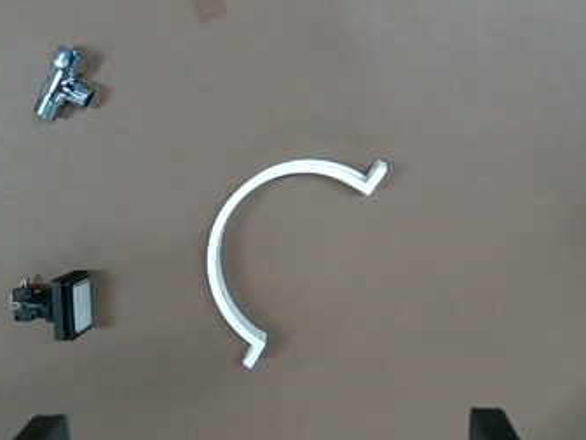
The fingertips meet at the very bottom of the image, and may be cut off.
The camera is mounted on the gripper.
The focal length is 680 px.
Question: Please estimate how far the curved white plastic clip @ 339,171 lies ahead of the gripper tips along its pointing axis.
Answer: roughly 37.2 cm

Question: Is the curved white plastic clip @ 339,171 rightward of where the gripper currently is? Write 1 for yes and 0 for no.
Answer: 1

